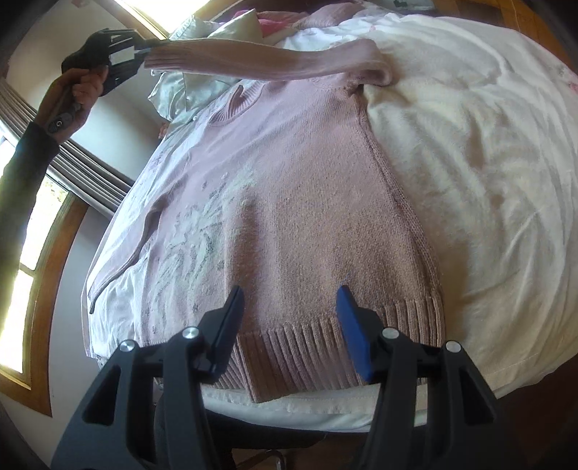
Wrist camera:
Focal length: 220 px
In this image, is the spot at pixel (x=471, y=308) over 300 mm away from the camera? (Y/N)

N

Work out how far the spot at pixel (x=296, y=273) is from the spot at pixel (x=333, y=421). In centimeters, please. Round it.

17

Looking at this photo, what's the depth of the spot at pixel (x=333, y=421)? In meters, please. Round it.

0.17

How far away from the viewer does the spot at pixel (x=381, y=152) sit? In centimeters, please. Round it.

19

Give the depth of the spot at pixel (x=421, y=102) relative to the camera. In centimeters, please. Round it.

20

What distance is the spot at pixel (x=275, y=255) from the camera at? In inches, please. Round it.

8

